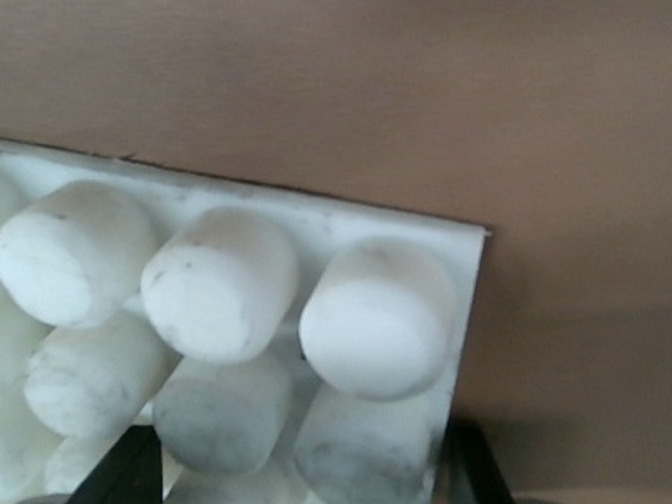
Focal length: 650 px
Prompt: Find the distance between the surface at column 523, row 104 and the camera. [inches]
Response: roughly 4.3 in

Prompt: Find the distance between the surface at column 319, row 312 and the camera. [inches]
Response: roughly 4.7 in

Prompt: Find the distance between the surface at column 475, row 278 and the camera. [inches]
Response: roughly 4.8 in

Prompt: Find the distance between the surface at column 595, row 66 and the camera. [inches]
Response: roughly 4.1 in

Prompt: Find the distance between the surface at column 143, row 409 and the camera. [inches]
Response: roughly 5.9 in

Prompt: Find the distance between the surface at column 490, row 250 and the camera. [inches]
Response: roughly 4.9 in

